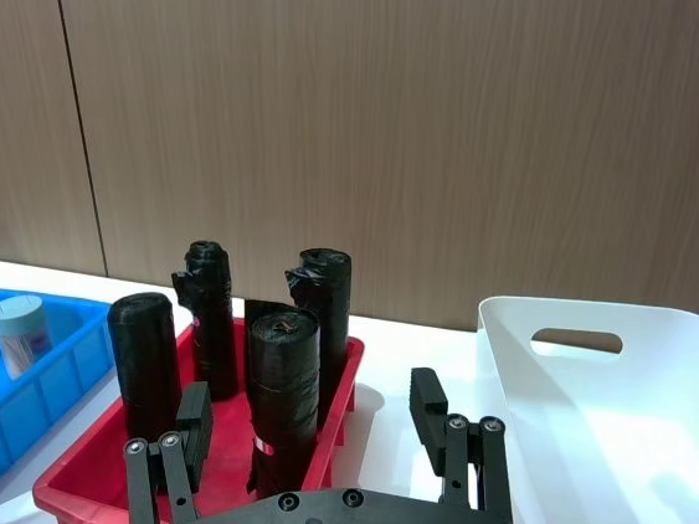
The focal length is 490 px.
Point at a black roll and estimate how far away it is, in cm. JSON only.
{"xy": [204, 286], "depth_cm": 44.6}
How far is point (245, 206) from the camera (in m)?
0.653
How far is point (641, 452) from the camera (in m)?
0.423
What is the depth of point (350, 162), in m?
0.587
